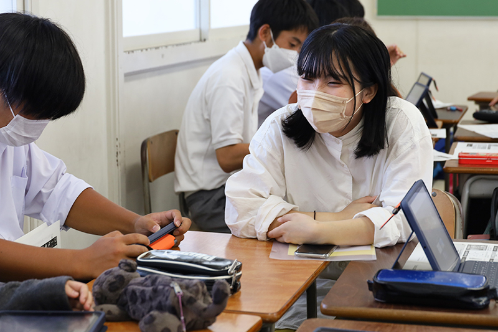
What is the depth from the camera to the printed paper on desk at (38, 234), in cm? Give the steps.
Edge pixels: (14, 240), (60, 240)
Physical size parallel to the image plane ≈ 10.4 cm
Apparent size = 60 - 14 = 46 px
Focal length ≈ 1080 px
Depth = focal length * physical size / apparent size = 1080 * 10.4 / 46 = 244.2 cm
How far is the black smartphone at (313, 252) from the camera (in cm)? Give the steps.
Edge pixels: (295, 250), (333, 251)
Physical size parallel to the image plane ≈ 8.9 cm
Apparent size = sqrt((333 - 295)^2 + (251 - 250)^2) = 38 px
Depth = focal length * physical size / apparent size = 1080 * 8.9 / 38 = 252.9 cm
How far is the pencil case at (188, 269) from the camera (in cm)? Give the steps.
Edge pixels: (136, 259), (240, 278)
Physical size parallel to the image plane ≈ 22.1 cm
Apparent size = sqrt((240 - 136)^2 + (278 - 259)^2) = 106 px
Depth = focal length * physical size / apparent size = 1080 * 22.1 / 106 = 225.2 cm
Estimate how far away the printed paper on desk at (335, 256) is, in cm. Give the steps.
Edge pixels: (271, 249), (376, 255)
Physical size parallel to the image plane ≈ 24.5 cm
Apparent size = sqrt((376 - 271)^2 + (255 - 249)^2) = 105 px
Depth = focal length * physical size / apparent size = 1080 * 24.5 / 105 = 252.0 cm
